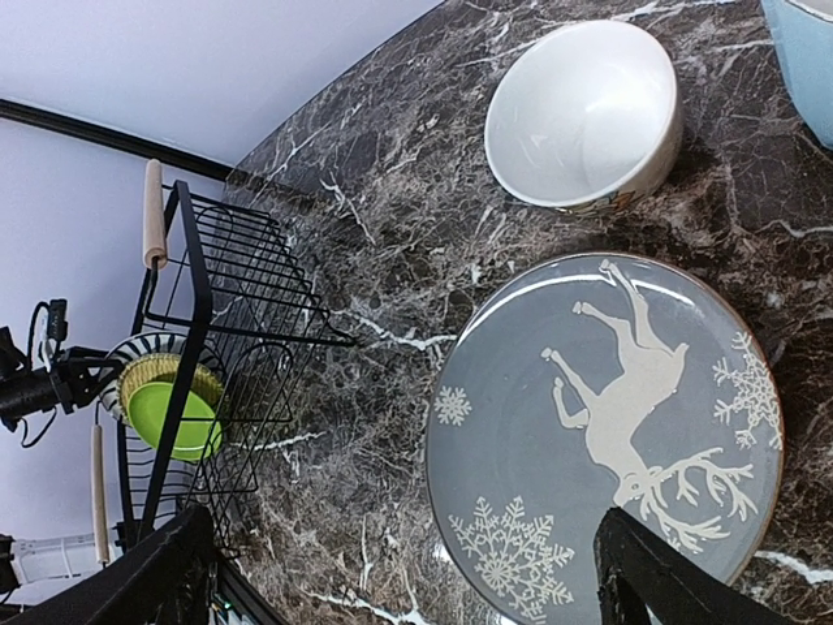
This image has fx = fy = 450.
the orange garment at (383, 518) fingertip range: Not in frame
